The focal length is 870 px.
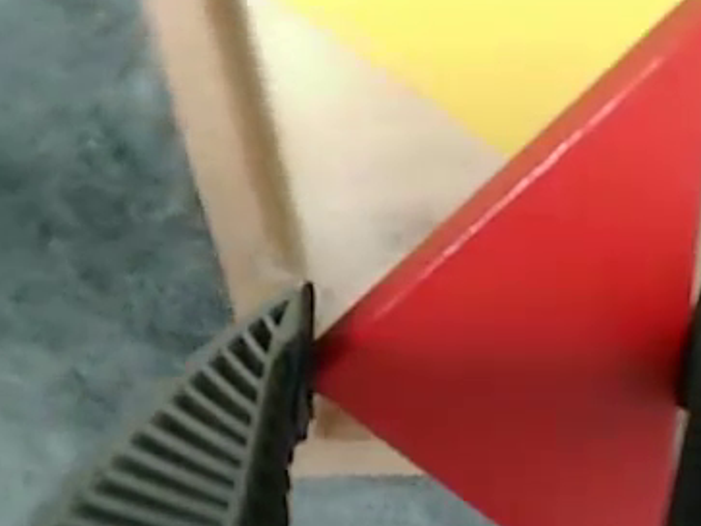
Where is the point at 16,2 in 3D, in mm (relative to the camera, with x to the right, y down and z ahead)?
(-55, -43, 148)

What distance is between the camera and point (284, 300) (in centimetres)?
12.4

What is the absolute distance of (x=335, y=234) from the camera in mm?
160

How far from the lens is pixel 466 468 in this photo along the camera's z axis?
129 mm

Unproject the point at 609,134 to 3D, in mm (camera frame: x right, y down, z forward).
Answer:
(32, -16, 104)

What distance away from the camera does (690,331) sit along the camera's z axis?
115 millimetres

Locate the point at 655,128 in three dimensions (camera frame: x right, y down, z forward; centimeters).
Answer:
(3.7, -1.6, 10.3)

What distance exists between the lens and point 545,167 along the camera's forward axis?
4.19 inches

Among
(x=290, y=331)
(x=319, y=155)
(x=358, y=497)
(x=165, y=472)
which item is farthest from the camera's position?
(x=358, y=497)

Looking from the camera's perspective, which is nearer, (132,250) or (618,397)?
(618,397)

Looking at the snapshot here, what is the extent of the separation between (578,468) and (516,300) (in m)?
0.031

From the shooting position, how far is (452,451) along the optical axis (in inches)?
5.03

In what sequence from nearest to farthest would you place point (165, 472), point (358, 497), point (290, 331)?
point (165, 472)
point (290, 331)
point (358, 497)

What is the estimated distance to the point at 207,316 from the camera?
0.176 m

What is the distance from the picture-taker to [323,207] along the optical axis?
15.7cm

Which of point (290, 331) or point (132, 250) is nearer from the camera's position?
point (290, 331)

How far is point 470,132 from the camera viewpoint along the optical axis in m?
0.145

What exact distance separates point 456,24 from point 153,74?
0.055 m

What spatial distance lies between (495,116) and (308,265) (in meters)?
0.048

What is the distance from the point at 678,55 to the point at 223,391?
0.067 meters

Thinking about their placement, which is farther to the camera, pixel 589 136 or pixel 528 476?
pixel 528 476

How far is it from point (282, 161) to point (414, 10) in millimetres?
38
